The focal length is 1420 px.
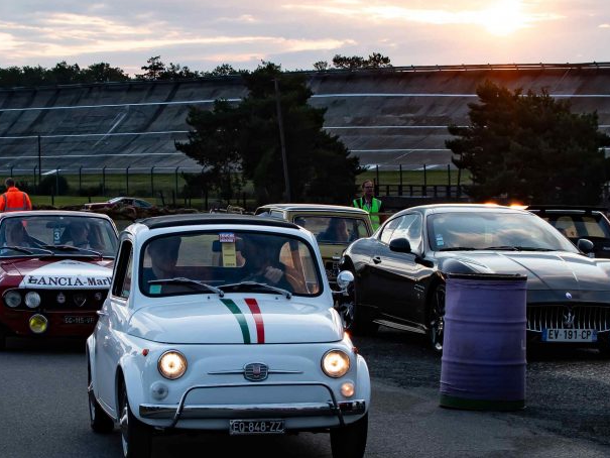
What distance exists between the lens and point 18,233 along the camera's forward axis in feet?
55.1

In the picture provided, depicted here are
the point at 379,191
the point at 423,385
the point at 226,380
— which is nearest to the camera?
the point at 226,380

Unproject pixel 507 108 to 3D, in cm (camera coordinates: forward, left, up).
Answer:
(6515, -934, 556)

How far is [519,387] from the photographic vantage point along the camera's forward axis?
37.6ft

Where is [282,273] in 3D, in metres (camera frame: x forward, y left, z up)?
(9.59, 0.15, -0.30)

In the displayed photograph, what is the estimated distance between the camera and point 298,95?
7333 cm

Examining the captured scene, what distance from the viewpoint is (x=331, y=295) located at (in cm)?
971

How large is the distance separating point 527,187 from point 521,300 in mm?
47369

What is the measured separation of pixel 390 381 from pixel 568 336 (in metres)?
2.47

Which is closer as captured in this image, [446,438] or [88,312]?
[446,438]

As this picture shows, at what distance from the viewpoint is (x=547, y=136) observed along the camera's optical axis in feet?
195

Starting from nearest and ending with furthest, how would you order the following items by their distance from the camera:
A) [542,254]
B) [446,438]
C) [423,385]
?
[446,438], [423,385], [542,254]

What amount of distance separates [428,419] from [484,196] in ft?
162

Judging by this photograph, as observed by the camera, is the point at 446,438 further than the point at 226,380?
Yes

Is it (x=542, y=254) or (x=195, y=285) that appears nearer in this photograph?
(x=195, y=285)

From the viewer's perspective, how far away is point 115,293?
32.9 ft

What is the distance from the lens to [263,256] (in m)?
9.62

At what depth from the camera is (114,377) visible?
29.6ft

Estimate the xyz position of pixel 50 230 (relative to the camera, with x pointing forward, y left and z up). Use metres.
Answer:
(16.87, 2.98, -0.02)

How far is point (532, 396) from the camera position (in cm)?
1231

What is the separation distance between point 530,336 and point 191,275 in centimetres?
612

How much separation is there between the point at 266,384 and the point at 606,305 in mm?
7341

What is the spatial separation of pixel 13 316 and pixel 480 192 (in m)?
47.3
